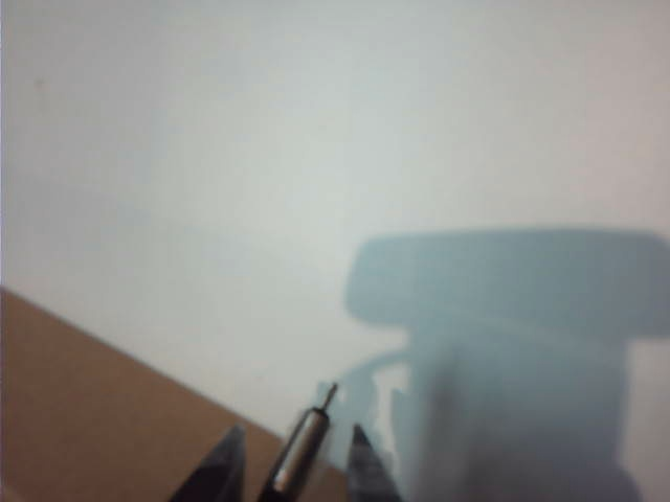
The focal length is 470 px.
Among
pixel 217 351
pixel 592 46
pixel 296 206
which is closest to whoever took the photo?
pixel 592 46

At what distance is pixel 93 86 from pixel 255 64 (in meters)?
0.083

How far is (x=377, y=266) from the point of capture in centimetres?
14.0

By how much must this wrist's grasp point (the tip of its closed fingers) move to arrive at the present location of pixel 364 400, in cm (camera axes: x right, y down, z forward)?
(1.6, 0.8, 5.1)

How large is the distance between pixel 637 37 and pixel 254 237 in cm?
11.8

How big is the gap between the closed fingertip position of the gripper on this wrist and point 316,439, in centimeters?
0.5

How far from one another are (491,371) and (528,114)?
0.066 metres

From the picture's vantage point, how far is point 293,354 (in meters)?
0.158

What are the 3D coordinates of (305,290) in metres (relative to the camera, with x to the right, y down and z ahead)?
(-0.013, 0.012, 0.153)

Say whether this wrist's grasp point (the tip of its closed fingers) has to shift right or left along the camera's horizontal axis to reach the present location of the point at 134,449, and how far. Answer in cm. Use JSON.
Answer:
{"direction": "left", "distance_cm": 5.2}

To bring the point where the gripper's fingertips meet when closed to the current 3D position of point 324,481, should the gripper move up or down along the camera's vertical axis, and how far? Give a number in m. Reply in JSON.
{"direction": "down", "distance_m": 0.032}

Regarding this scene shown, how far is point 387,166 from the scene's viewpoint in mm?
135

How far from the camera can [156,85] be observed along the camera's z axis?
0.176 metres

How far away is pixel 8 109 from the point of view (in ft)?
0.736

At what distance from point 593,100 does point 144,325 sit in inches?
6.80

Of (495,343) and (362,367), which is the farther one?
(362,367)

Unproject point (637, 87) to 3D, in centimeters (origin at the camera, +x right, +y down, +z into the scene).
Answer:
(6.5, -3.7, 10.5)

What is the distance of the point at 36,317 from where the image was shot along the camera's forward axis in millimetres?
207

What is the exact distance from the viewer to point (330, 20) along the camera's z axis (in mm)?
140

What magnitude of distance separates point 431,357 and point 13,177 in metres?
0.215

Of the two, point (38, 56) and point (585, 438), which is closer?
point (585, 438)

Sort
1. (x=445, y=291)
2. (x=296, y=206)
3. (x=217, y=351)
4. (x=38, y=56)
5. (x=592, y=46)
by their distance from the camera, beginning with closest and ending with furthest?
(x=592, y=46) < (x=445, y=291) < (x=296, y=206) < (x=217, y=351) < (x=38, y=56)

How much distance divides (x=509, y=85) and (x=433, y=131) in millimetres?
21

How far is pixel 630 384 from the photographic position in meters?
0.111

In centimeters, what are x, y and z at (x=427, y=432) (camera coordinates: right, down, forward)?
(2.4, 5.2, 13.7)

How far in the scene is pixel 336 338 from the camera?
14.9 cm

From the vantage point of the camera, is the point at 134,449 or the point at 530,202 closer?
the point at 530,202
